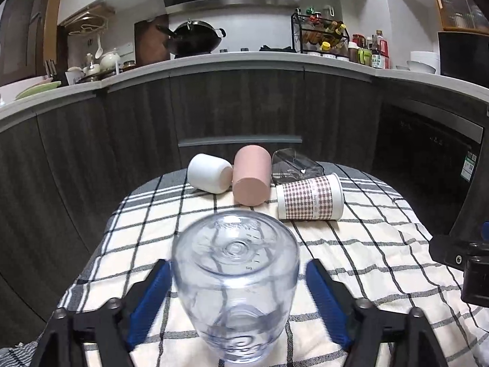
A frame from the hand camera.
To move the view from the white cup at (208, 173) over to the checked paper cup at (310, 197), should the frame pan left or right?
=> right
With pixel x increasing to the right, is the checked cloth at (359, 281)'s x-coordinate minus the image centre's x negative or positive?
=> positive
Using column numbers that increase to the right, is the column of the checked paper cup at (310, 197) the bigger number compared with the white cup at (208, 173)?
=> yes
